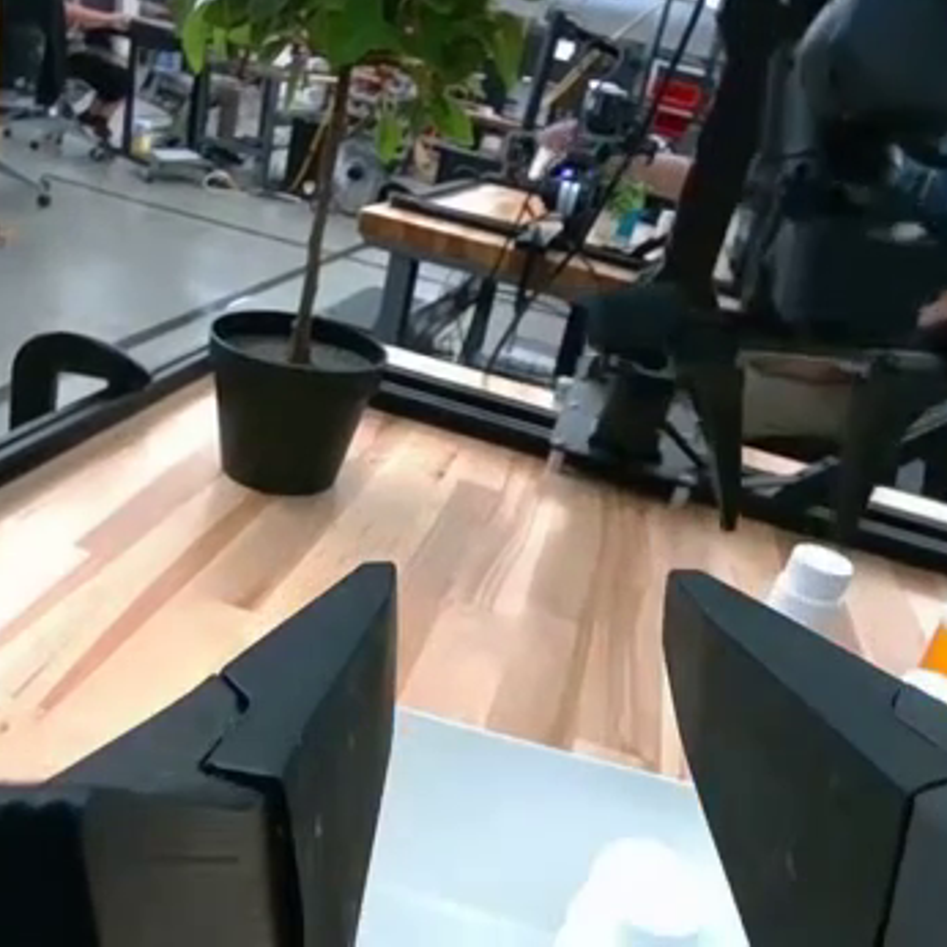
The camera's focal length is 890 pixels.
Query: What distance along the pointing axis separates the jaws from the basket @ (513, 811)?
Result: 15.7 cm
